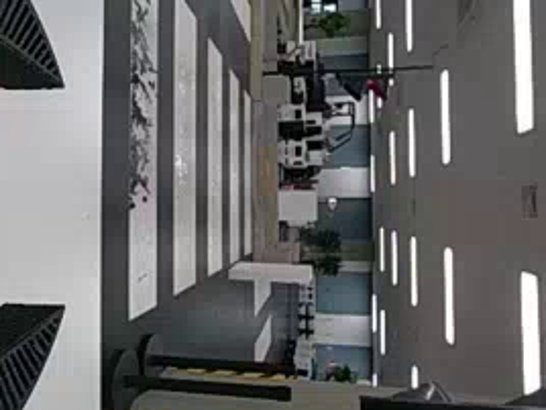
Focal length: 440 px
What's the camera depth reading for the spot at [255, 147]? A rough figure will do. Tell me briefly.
Around 6.9 meters.
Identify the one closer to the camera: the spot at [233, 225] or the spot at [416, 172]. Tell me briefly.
The nearer one is the spot at [233, 225].
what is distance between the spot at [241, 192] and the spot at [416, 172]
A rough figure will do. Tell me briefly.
About 4.0 meters.
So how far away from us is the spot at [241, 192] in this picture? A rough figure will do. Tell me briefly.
About 5.7 meters from the camera.
